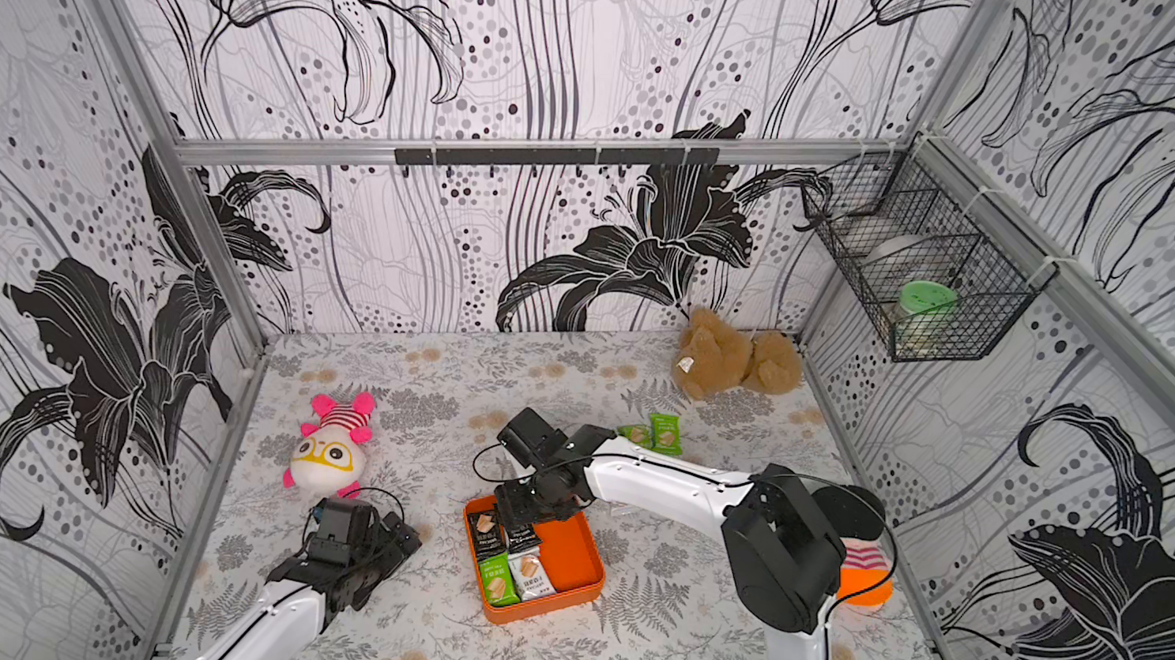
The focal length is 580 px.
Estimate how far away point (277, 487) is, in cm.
101.3
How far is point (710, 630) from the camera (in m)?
0.849
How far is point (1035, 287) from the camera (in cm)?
70.1
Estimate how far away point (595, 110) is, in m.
0.909
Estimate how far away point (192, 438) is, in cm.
103.4
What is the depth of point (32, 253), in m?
0.674
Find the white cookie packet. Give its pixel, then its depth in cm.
(533, 581), 87.0 cm
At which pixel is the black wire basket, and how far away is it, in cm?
(939, 278), 83.1 cm
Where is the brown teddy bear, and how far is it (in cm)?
(715, 359), 106.9 cm
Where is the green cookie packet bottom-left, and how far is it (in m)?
(499, 581), 0.868 m
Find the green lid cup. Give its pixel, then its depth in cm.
(923, 312), 73.0 cm
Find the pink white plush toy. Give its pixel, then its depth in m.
(329, 455), 0.961 m
